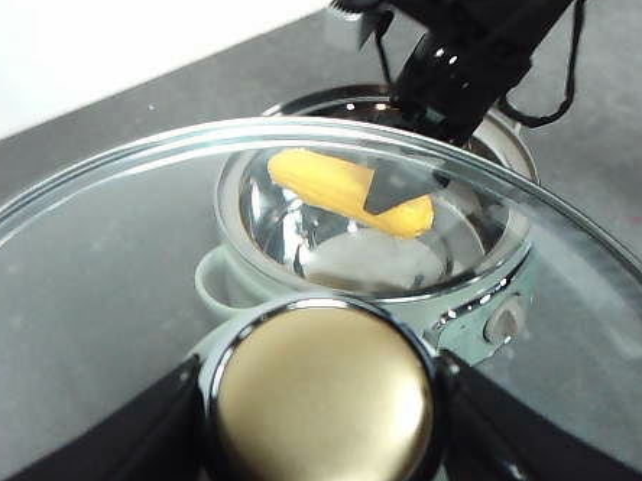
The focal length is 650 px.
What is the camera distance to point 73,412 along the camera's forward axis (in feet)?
1.631

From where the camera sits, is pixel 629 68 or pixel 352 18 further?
pixel 629 68

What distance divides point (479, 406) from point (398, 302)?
11.35 inches

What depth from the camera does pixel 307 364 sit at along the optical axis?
0.357 feet

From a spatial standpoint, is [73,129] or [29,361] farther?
[73,129]

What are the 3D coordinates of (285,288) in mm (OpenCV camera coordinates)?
(-19, 26, 354)

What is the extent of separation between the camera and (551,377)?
0.481m

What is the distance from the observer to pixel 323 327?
0.372ft

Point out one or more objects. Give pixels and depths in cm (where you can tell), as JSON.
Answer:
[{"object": "corn", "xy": [339, 187]}, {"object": "lid", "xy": [64, 327], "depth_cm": 48.7}]

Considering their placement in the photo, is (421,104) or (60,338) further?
(60,338)

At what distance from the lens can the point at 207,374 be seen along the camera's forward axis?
0.114 m

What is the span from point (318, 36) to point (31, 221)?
0.731 m

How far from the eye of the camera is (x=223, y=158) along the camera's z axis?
9.35 inches

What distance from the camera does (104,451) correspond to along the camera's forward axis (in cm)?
9.0

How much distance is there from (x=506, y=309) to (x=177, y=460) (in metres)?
0.394

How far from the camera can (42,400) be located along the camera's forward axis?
0.501m

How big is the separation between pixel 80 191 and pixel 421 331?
26.8 centimetres

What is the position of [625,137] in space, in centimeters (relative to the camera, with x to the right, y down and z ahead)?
(32.3, -10.9, 70.2)
